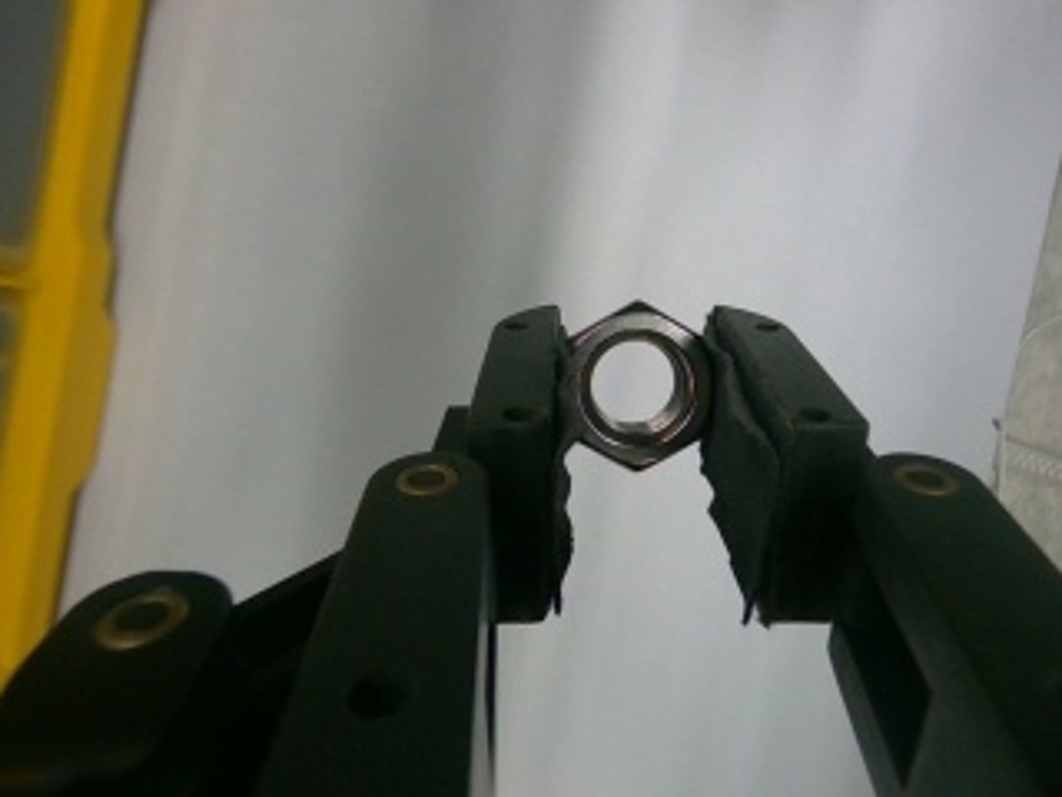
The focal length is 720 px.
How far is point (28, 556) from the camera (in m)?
0.226
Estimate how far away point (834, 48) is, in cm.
22.9
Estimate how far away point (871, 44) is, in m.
0.229
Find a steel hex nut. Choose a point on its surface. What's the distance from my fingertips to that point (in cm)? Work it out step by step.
Where the fingertips would meet: pixel (619, 367), depth: about 10.8 cm
Steel hex nut: pixel (632, 443), depth: about 9.8 cm
Ahead = object depth - fingertip depth = 9.8 - 10.8 = -1.0 cm
Right of the fingertips: about 0.1 cm
Down from the fingertips: about 1.1 cm
Total distance = sqrt(ahead^2 + right^2 + down^2) = sqrt((-1.0)^2 + 0.1^2 + 1.1^2) = 1.5 cm
